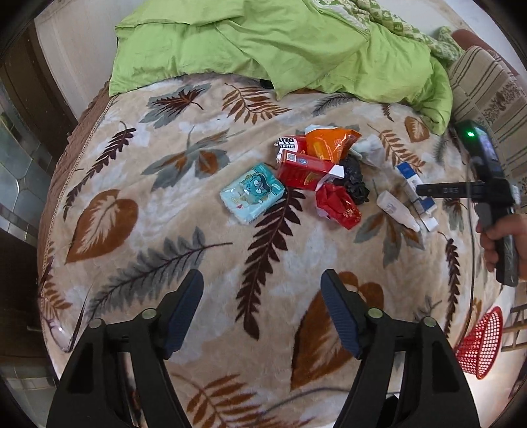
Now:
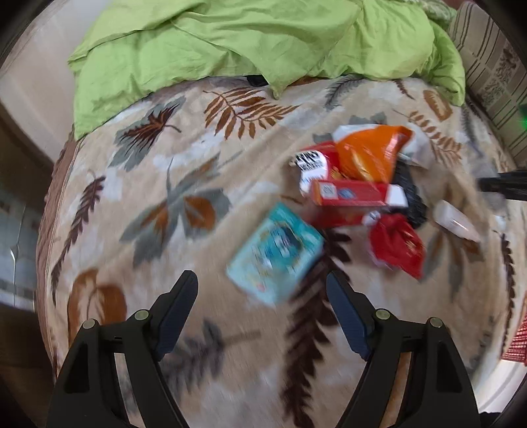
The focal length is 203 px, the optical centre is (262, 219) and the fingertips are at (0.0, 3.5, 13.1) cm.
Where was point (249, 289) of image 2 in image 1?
[231, 206]
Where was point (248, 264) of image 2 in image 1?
[234, 190]
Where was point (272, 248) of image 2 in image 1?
[251, 185]
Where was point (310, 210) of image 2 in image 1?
[279, 171]
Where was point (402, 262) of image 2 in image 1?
[339, 218]
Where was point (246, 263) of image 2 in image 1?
[233, 189]
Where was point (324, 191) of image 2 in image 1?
[288, 157]
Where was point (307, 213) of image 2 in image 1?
[278, 174]
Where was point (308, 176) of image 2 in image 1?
[282, 149]
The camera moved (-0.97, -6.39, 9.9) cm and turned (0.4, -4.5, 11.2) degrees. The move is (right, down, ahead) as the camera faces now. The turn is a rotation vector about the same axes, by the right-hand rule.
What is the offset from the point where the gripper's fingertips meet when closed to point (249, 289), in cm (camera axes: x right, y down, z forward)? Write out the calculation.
Same point in image 1: (231, 206)
Lens distortion: small
Corrected for the turn = (231, 206) rotated by (-0.4, 4.5, -11.2) degrees = (245, 212)
Disparity in y = 212 - 289 = -77 px
Pixels from centre = 212 - 219 = -7 px
Depth = (focal length * move down - pixels from centre * move ahead) / disparity = (203 * (-6.39) - (-7) * 9.9) / (-77) = (-1297.17 - (-69.3)) / (-77) = -1227.87 / (-77) = 15.9 cm
Right of the camera ~ -1.1 cm
Down from the camera ~ 5.8 cm
From the fingertips = (right, down, depth) - fingertips = (-1.1, 5.8, 15.9) - (0.0, 3.5, 13.1) = (-1.1, 2.3, 2.8) cm
Between the fingers? no
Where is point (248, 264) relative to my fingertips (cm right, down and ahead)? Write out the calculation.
Same point in image 1: (234, 190)
Lens distortion: small
Corrected for the turn = (234, 190) rotated by (-0.4, 4.5, -11.2) degrees = (245, 196)
Disparity in y = 196 - 264 = -68 px
Pixels from centre = 196 - 219 = -23 px
Depth = (focal length * move down - pixels from centre * move ahead) / disparity = (203 * (-6.39) - (-23) * 9.9) / (-68) = (-1297.17 - (-227.7)) / (-68) = -1069.47 / (-68) = 15.7 cm
Right of the camera = (x - centre x) * depth / focal length = (248 - 262) * 15.7 / 203 = -1.1 cm
Down from the camera = (y - centre y) * depth / focal length = (264 - 219) * 15.7 / 203 = 3.5 cm
From the fingertips = (right, down, depth) - fingertips = (-1.1, 3.5, 15.7) - (0.0, 3.5, 13.1) = (-1.1, 0.0, 2.6) cm
Between the fingers? no
